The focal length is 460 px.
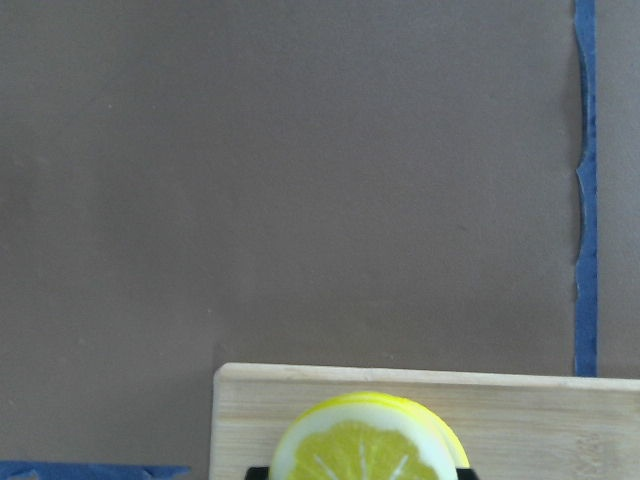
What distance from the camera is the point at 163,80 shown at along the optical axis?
0.22 m

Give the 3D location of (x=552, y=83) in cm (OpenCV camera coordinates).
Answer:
(10.8, -7.2, 21.5)

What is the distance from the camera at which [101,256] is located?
21.6cm

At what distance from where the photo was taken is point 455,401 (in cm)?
19.5

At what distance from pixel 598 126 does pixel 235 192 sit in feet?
0.56

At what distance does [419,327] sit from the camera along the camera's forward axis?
0.21 meters

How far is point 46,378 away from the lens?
214 millimetres

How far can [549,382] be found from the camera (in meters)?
0.20

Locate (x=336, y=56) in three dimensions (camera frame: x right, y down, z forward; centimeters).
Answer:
(0.7, -8.6, 21.8)

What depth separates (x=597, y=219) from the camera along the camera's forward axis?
0.21 metres

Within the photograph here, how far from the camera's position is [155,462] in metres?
0.21

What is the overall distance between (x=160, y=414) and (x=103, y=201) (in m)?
0.10

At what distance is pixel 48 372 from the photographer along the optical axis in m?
0.21

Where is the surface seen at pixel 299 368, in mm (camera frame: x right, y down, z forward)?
(-10, 57, 203)

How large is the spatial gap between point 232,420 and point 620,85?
0.761 feet

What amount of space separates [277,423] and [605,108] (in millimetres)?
206

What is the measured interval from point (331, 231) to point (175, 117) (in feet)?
0.30

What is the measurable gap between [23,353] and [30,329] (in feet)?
0.04
